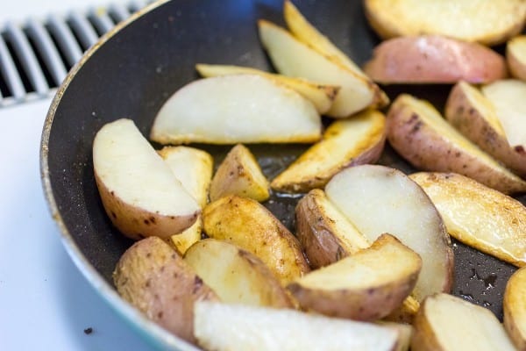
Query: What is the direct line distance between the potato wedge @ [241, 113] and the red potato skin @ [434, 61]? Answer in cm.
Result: Best guess: 8.7cm.
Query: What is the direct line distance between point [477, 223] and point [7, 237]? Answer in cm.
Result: Best guess: 17.6cm.
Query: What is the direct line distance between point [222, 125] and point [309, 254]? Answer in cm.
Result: Best guess: 7.4cm.
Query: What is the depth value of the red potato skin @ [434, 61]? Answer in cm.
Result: About 41.8cm.
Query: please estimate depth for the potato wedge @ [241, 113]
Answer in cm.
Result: Somewhere near 39.8cm.
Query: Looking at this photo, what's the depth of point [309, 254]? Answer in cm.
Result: Estimated at 35.1cm.
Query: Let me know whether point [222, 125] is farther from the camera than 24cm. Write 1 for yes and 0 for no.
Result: 1
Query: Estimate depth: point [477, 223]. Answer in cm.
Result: The camera is 36.7cm from point [477, 223].
